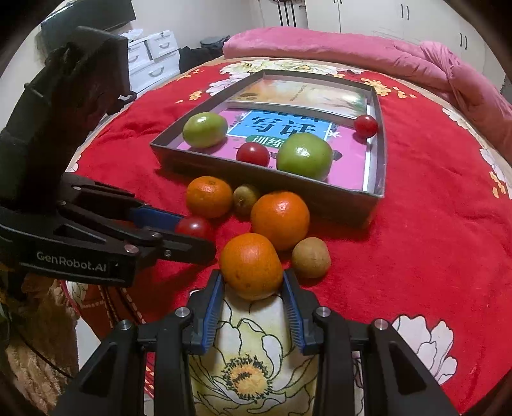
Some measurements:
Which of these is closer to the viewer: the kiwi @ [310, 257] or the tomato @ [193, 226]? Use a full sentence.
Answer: In the depth comparison of the kiwi @ [310, 257] and the tomato @ [193, 226], the closer one is the kiwi.
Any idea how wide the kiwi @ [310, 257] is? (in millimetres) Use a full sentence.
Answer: The width of the kiwi @ [310, 257] is 26mm.
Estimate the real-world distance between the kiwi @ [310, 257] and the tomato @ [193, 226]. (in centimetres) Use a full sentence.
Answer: The estimated distance from the tomato @ [193, 226] to the kiwi @ [310, 257] is 8.5cm.
